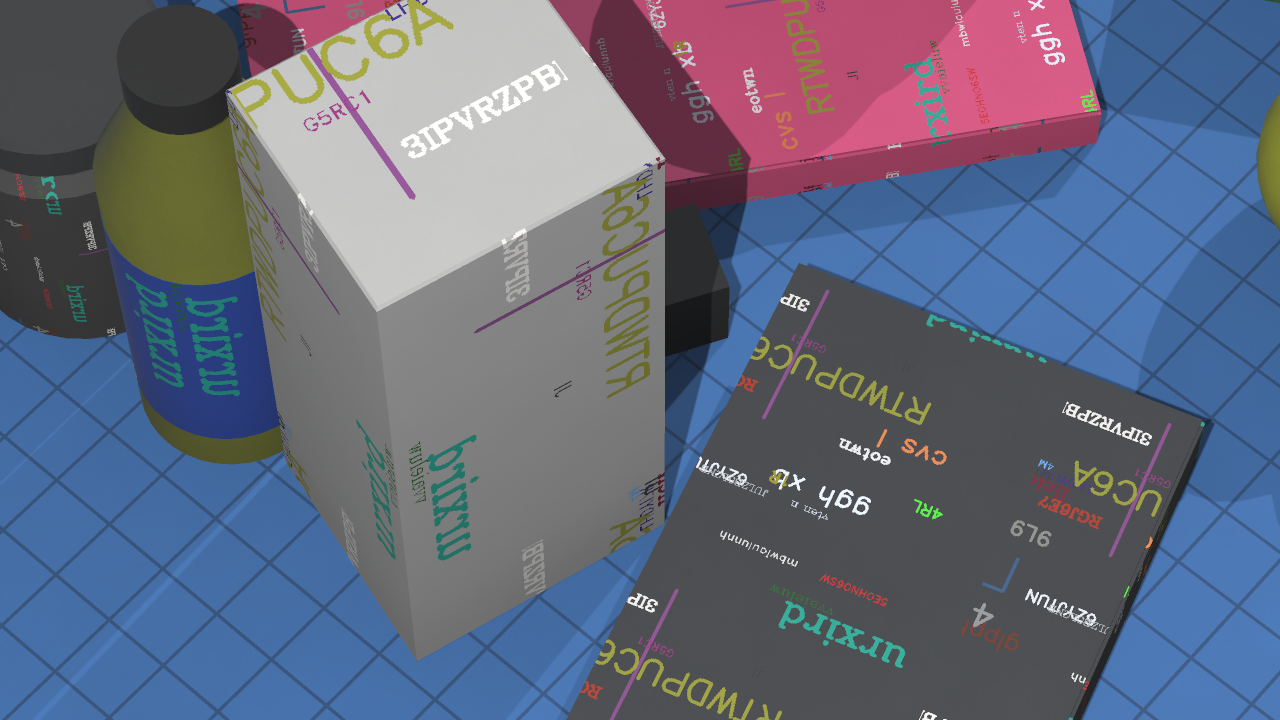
**Question:** Between the bottle at pixel column 186, row 240 and the surface at column 95, row 212, how far is it?
**Answer:** 2.7 in

**Question:** Distance of the box at pixel column 460, row 302 from the lens?
**Answer:** 40.0 in

**Question:** How far away does the bottle at pixel column 186, row 240 sit from the point where this was shot?
**Answer:** 42.9 in

**Question:** What depth would a depth sensor at the camera report for the surface at column 646, row 325?
**Answer:** 42.6 in

**Question:** From the camera, how far is the surface at column 246, row 58?
**Answer:** 49.5 in

